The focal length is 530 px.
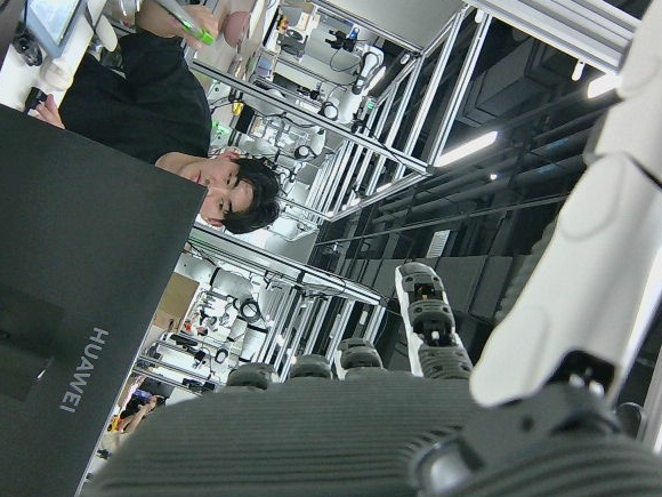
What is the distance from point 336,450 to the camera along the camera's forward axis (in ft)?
0.278

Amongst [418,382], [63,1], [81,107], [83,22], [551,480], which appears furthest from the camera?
[81,107]

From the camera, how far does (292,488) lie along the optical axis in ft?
0.258

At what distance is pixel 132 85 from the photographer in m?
1.371

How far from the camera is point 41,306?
649mm

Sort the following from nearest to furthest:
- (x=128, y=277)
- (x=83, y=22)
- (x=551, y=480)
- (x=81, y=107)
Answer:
(x=551, y=480) < (x=128, y=277) < (x=83, y=22) < (x=81, y=107)

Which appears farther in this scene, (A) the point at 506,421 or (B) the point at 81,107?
(B) the point at 81,107

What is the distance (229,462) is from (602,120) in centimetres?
8.6

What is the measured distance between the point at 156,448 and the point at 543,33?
72.6cm

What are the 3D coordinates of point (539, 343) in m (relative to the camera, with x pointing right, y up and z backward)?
(0.033, -0.015, -0.084)

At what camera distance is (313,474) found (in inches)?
3.17

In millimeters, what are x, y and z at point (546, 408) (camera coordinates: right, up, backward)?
(32, -23, -78)

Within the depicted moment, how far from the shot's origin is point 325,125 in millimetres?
2386

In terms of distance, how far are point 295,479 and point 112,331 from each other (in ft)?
2.087

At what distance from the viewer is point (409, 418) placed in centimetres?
9.2

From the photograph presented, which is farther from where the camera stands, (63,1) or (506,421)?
(63,1)

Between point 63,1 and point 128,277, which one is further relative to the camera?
point 63,1

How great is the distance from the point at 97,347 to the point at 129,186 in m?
0.205

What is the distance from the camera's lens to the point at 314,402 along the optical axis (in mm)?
97

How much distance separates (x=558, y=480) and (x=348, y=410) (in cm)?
3.6

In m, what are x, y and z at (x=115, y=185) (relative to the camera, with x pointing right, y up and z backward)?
(-0.274, 0.080, -0.668)

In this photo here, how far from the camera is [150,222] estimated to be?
0.668m

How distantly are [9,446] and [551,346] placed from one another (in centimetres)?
73.3
